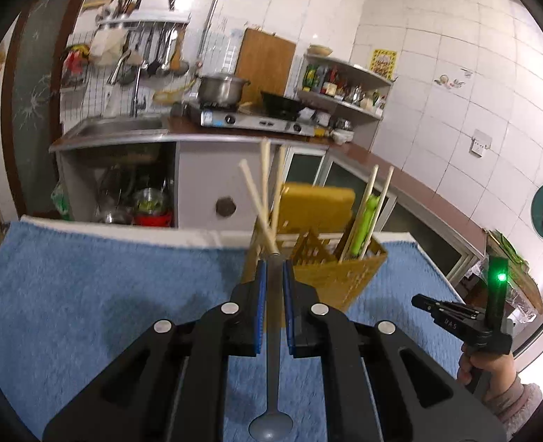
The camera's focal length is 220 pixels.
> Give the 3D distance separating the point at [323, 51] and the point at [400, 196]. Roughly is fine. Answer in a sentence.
Measured in 3D, the distance from the point at [323, 51] to the point at [400, 196] is 49 inches.
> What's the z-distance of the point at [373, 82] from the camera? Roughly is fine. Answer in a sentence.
Looking through the camera, the point at [373, 82] is about 55 inches away.
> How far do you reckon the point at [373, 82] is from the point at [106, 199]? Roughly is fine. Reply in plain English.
Straight-line distance, the point at [373, 82] to the point at [106, 199]: 86 inches.
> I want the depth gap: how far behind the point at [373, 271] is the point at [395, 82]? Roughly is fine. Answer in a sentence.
The extra depth of the point at [395, 82] over the point at [373, 271] is 40 inches.
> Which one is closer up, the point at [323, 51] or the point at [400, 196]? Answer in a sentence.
Checking the point at [323, 51] against the point at [400, 196], the one with less depth is the point at [400, 196].
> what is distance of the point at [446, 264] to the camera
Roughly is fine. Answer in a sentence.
The estimated depth of the point at [446, 264] from the camera is 31 inches.
